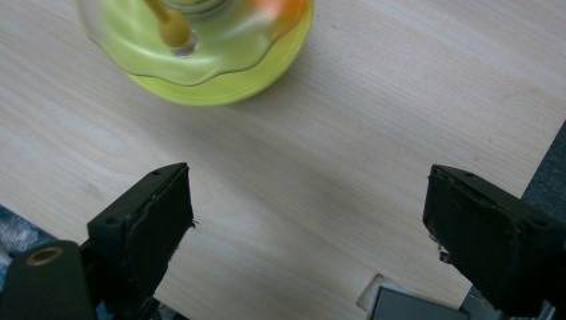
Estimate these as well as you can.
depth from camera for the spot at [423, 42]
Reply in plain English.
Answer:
In this image, the depth of the spot at [423, 42] is roughly 14.5 centimetres.
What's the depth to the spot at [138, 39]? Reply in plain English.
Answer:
The spot at [138, 39] sits 9.2 centimetres from the camera.
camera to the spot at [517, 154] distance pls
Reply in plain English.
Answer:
The spot at [517, 154] lies at roughly 14.1 centimetres from the camera.
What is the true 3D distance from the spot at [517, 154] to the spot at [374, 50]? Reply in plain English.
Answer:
The segment joining the spot at [517, 154] and the spot at [374, 50] has a length of 8.7 centimetres.
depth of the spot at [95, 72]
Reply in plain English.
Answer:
The spot at [95, 72] has a depth from the camera of 15.8 centimetres.
